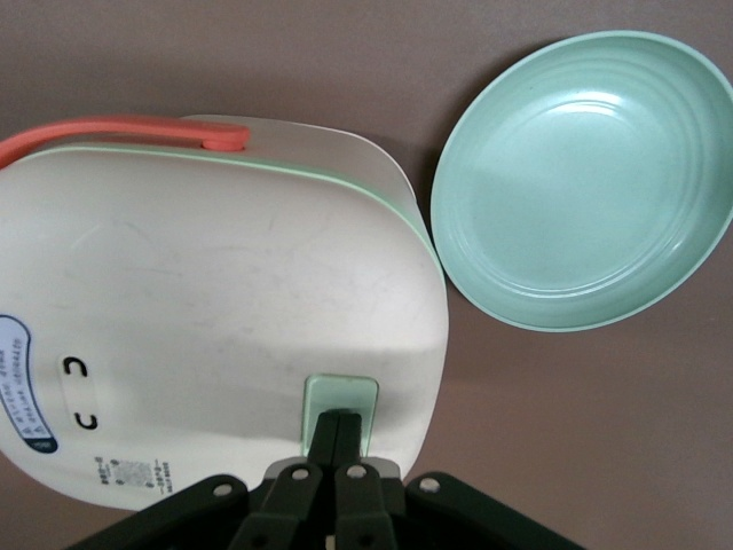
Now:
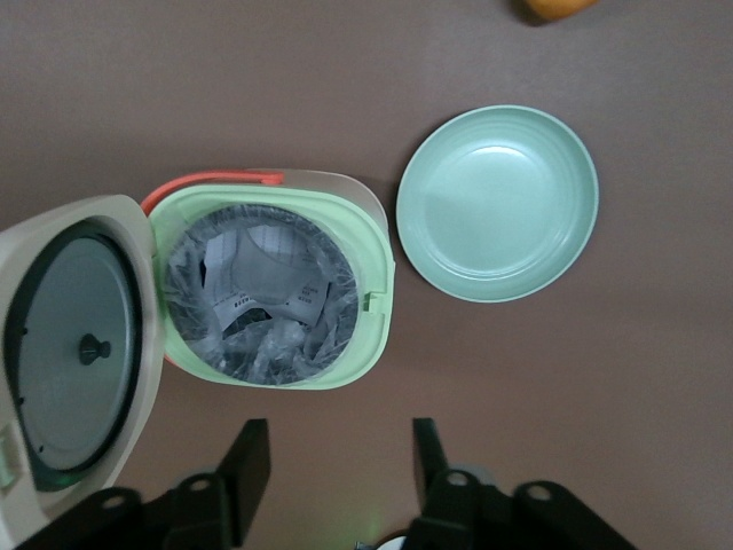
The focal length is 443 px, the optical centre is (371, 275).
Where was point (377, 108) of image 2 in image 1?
[411, 28]
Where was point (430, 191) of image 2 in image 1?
[481, 167]
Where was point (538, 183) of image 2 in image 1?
[647, 163]
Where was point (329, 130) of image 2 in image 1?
[333, 60]
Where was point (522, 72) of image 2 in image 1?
out of view
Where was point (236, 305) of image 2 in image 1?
hidden
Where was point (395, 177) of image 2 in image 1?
[435, 140]
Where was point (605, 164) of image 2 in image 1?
out of view
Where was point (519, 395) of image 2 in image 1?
[569, 443]
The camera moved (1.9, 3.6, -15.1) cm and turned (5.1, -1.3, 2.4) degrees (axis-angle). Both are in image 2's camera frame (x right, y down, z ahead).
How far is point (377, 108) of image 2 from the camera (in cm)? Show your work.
In image 1: (411, 28)
Lens distortion: small
Corrected for the turn = (411, 28) rotated by (-5.1, 1.3, -2.4) degrees = (410, 75)
Disparity in x = 410 - 377 = 33 px
Pixels from centre = 410 - 371 = 39 px
Depth = (focal length * move right - pixels from centre * move ahead) / disparity = (443 * 1.9 - 39 * (-15.1)) / 33 = (841.7 - (-588.9)) / 33 = 1430.6 / 33 = 43.4 cm
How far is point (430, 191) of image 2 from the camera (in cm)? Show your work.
In image 1: (481, 167)
Lens distortion: small
Corrected for the turn = (481, 167) rotated by (-5.1, 1.3, -2.4) degrees = (486, 203)
Disparity in x = 486 - 430 = 56 px
Pixels from centre = 486 - 371 = 115 px
Depth = (focal length * move right - pixels from centre * move ahead) / disparity = (443 * 1.9 - 115 * (-15.1)) / 56 = (841.7 - (-1736.5)) / 56 = 2578.2 / 56 = 46.0 cm
